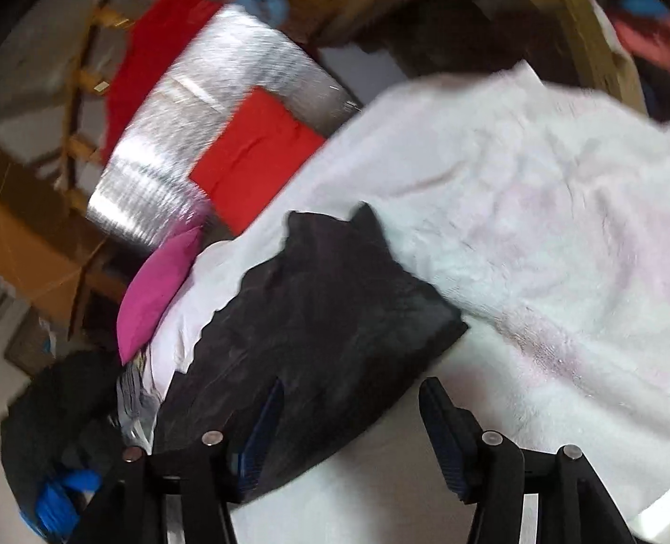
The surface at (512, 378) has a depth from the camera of 142 millimetres.
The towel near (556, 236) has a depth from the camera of 159 millimetres.
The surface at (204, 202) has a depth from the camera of 1009 millimetres.
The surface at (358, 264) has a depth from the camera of 206 millimetres.
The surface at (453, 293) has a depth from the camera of 198 millimetres.
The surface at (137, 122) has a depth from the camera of 758 millimetres.
